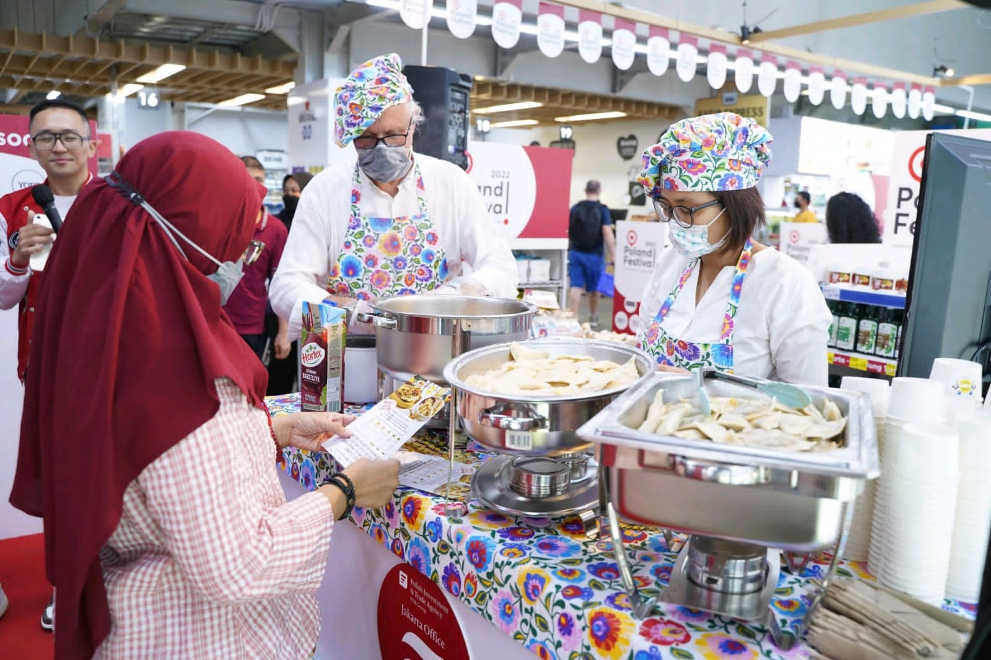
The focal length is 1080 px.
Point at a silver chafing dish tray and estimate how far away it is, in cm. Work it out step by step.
Position in the image: (733, 472)
Edges: (578, 433), (872, 478)
Apparent size = sqrt((872 - 578)^2 + (478 - 433)^2) = 297 px
Physical size ≈ 38.9 cm
Distance from the camera = focal length * physical size / apparent size = 1080 * 38.9 / 297 = 141.5 cm
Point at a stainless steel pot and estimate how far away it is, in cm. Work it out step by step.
Position in the image: (533, 409)
Edges: (458, 415), (650, 372)
Apparent size = sqrt((650 - 458)^2 + (415 - 372)^2) = 197 px
Physical size ≈ 30.5 cm
Distance from the camera = focal length * physical size / apparent size = 1080 * 30.5 / 197 = 167.2 cm
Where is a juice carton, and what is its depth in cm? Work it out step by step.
Position in the image: (322, 358)
Edges: (320, 410), (323, 303)
Apparent size = sqrt((323 - 320)^2 + (410 - 303)^2) = 107 px
Physical size ≈ 22.0 cm
Distance from the camera = focal length * physical size / apparent size = 1080 * 22.0 / 107 = 222.1 cm
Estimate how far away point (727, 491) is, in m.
1.41
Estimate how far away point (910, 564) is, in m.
1.54
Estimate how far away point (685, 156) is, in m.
2.23
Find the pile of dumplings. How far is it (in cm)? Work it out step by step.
Position in the image: (748, 424)
Edges: (647, 416), (843, 428)
Apparent size = sqrt((843 - 647)^2 + (428 - 416)^2) = 196 px
Physical size ≈ 28.1 cm
Distance from the camera = focal length * physical size / apparent size = 1080 * 28.1 / 196 = 154.8 cm
